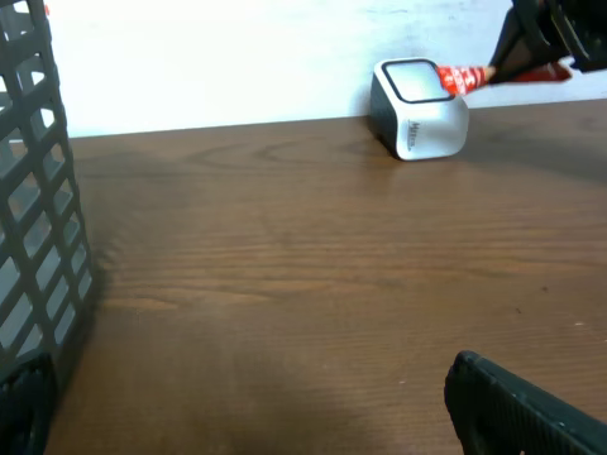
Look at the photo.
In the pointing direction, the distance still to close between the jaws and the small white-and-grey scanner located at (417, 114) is 39.3 cm.
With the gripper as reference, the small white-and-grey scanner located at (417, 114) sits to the right.
